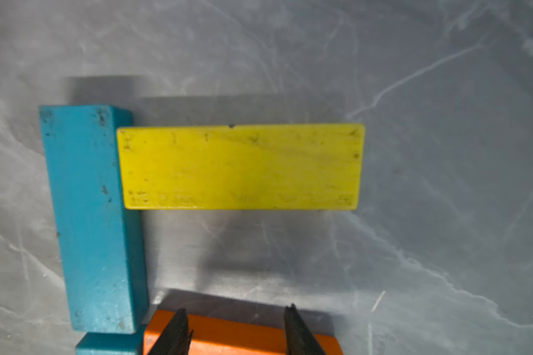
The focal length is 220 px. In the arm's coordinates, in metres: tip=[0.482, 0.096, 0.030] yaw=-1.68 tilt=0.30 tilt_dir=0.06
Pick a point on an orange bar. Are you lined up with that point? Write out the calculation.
Orange bar: pixel (236, 347)
Going straight down, the gripper lands at: (240, 300)
Gap right in the image ≈ -0.002 m
Gap up in the image ≈ -0.013 m
Image right, in the arm's axes = (cos(yaw), sin(yaw)) = (cos(-1.68), sin(-1.68)) = (-0.109, -0.994)
Image up, in the arm's axes = (-sin(yaw), cos(yaw)) = (0.994, -0.109)
Move = gap right · image right + gap up · image up = -0.002 · (-0.109, -0.994) + (-0.013) · (0.994, -0.109) = (-0.013, 0.003) m
New position = tip + move = (0.482, 0.096) + (-0.013, 0.003) = (0.469, 0.099) m
Distance to move = √((-0.013)² + 0.003²) = 0.013 m
Lined up (within 0.02 m)? 0.013 < 0.02, so yes
